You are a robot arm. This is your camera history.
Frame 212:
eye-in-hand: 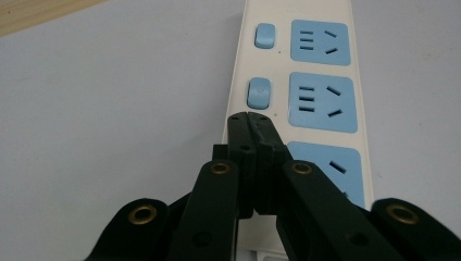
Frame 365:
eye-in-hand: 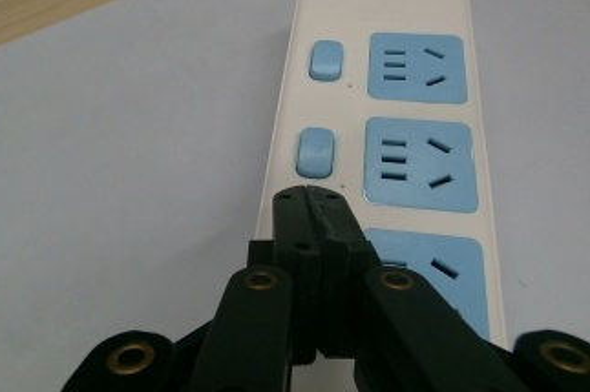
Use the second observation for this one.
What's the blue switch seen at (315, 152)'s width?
1.1 cm
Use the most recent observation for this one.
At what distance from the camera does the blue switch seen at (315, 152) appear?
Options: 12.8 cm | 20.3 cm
12.8 cm
